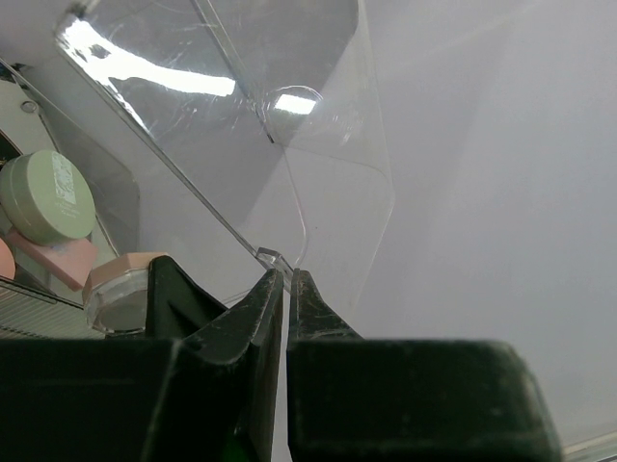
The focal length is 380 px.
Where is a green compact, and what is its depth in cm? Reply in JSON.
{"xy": [45, 196], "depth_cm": 27.6}
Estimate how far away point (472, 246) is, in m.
0.653
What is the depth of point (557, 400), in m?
0.709
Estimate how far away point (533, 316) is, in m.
0.676
